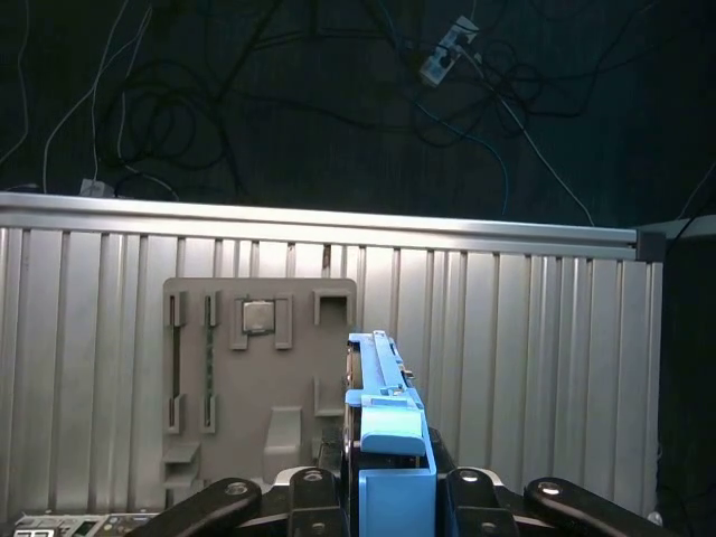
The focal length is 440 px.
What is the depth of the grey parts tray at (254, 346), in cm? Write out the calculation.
Actual span ≈ 21.6 cm
Opposite edges: (258, 476), (259, 278)
Apparent span = sqrt((259 - 258)^2 + (476 - 278)^2) = 198 px
Depth = focal length * actual span / apparent span = 440 * 21.6 / 198 = 48.0 cm
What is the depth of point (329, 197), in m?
1.337
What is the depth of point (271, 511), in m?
0.100
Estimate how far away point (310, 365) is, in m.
0.485
